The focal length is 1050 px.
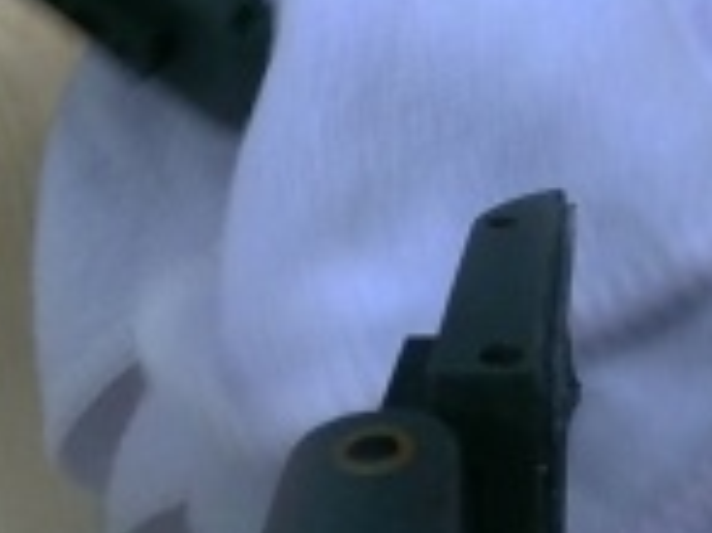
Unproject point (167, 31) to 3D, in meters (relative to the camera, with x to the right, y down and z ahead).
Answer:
(-0.023, -0.031, 0.144)

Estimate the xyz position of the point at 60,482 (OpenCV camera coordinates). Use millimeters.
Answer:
(-54, 41, 222)

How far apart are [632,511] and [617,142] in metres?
0.037

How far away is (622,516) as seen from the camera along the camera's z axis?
9.9 cm

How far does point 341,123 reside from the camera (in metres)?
0.118

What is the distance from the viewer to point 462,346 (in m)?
0.075

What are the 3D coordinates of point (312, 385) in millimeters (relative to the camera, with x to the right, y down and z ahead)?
(-4, 12, 109)

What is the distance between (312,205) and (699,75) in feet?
0.157

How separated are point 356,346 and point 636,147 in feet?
0.115

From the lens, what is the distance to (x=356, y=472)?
2.64 inches

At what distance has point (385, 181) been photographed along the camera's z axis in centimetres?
11.6

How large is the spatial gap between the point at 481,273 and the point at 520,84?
36 mm

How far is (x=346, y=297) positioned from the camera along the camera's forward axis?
0.112m

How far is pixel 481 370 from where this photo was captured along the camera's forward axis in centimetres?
7.1

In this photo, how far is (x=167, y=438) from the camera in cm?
14.0

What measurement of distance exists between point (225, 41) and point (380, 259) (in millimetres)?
38

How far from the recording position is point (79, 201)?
171mm
